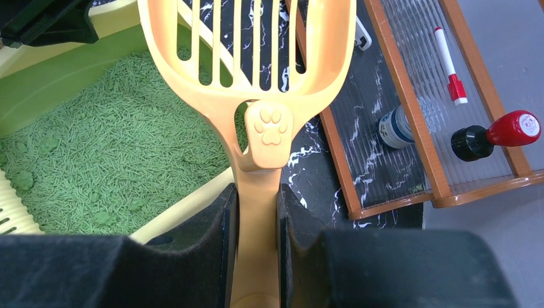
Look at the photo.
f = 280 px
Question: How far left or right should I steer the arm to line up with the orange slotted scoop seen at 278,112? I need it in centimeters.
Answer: The left-right offset of the orange slotted scoop seen at 278,112 with respect to the end effector is 1cm right.

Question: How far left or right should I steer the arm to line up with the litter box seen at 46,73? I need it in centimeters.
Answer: The left-right offset of the litter box seen at 46,73 with respect to the end effector is 28cm left.

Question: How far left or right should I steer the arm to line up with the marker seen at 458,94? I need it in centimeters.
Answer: The left-right offset of the marker seen at 458,94 with respect to the end effector is 24cm right.

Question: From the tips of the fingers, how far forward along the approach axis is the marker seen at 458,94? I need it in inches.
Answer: Looking down the gripper's axis, the fingertips are behind the marker seen at 458,94 by 8in.

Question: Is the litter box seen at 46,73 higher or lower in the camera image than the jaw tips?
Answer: The litter box seen at 46,73 is higher in the camera image.

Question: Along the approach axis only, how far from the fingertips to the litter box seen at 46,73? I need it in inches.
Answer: To be level with the litter box seen at 46,73, the gripper must still advance 9in.

